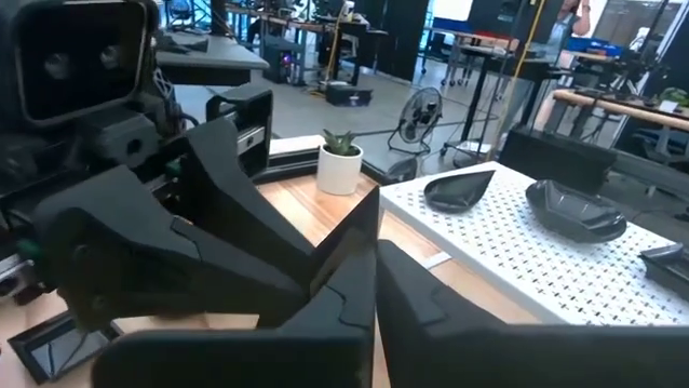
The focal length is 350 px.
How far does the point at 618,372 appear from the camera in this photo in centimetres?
3.6

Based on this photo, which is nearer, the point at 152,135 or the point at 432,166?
the point at 152,135

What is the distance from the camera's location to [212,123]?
152 mm

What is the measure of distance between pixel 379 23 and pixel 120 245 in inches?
200.45

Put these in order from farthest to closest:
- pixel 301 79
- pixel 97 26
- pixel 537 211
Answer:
pixel 301 79 > pixel 537 211 > pixel 97 26

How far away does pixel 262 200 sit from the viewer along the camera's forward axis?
0.467ft

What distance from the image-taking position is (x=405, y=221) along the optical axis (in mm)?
323

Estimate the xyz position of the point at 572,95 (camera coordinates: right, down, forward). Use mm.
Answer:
(1654, -711, 2532)

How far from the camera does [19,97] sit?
0.113 m

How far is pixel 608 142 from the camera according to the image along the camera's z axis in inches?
122.00

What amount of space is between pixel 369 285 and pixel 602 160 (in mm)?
2597

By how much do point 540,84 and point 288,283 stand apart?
10.372ft

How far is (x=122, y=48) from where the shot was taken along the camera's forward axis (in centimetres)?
13.1

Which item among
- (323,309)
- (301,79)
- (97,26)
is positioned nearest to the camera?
(323,309)

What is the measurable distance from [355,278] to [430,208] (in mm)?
264

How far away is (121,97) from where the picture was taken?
0.143 m

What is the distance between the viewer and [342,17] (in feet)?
14.477

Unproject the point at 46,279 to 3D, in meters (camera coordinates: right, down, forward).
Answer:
(-0.099, 0.029, 0.115)

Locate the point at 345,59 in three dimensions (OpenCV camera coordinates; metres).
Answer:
(0.006, -1.821, 4.766)

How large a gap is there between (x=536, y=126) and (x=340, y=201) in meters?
2.716

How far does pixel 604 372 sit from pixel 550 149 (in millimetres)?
2662

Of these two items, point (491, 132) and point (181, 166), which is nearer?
point (181, 166)

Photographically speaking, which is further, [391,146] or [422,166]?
[391,146]
